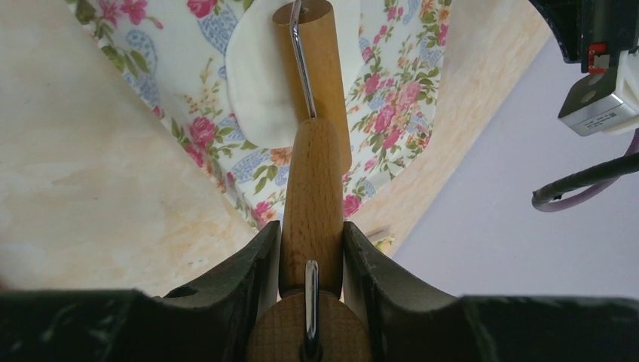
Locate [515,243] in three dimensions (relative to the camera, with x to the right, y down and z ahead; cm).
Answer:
(32.2, 10.0, 53.1)

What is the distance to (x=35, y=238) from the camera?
159 mm

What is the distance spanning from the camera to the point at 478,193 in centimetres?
56.9

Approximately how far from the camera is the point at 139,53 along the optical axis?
13.7 centimetres

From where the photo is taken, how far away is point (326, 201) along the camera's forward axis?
13.1 cm

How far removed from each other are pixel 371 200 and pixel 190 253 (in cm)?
24.1

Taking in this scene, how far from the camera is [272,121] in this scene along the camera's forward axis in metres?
0.21

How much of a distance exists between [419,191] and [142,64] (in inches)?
17.99

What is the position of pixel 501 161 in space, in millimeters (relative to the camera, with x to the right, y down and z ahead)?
(305, -37, 542)

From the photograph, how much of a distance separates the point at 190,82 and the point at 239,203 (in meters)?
0.09

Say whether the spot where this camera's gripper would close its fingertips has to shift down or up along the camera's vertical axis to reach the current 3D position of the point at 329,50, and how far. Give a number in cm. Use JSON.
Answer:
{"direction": "up", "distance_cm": 8.5}

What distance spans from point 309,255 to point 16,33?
0.415ft

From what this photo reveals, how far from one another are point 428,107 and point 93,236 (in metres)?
0.30

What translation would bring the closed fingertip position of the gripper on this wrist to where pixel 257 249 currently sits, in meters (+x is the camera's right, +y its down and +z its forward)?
(-0.015, 0.000, -0.047)

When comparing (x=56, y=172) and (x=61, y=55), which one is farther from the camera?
(x=56, y=172)

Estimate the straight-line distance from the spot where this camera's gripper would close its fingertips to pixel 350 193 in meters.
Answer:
0.21

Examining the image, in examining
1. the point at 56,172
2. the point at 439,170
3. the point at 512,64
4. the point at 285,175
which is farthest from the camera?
the point at 439,170

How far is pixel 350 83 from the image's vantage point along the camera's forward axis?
237mm

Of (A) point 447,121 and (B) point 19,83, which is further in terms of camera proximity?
(A) point 447,121

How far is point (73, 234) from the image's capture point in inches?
6.75

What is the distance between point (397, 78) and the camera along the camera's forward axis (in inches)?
11.01

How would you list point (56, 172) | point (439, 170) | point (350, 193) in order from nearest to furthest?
point (56, 172) → point (350, 193) → point (439, 170)

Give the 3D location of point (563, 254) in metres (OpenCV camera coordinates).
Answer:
(0.370, 0.108, 0.489)

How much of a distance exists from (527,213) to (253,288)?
1.857 feet

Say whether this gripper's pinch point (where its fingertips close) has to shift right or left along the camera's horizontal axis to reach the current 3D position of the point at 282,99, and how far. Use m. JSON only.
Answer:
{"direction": "left", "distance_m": 0.019}

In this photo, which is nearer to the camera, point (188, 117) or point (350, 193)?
point (188, 117)

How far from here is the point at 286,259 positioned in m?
0.10
